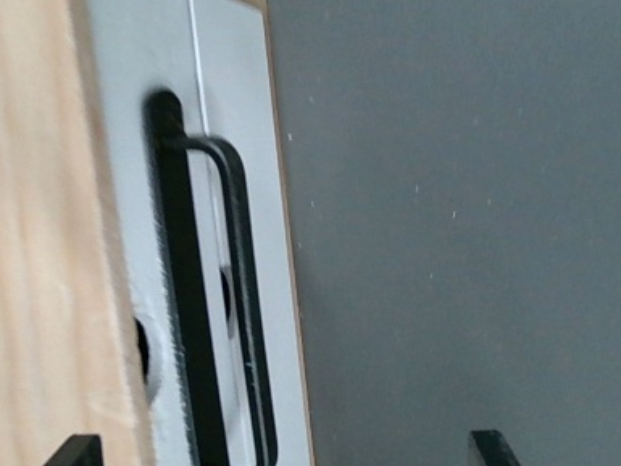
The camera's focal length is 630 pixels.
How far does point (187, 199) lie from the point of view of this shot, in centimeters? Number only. 27.2
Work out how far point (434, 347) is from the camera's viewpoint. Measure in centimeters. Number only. 41.7
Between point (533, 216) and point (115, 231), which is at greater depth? point (533, 216)
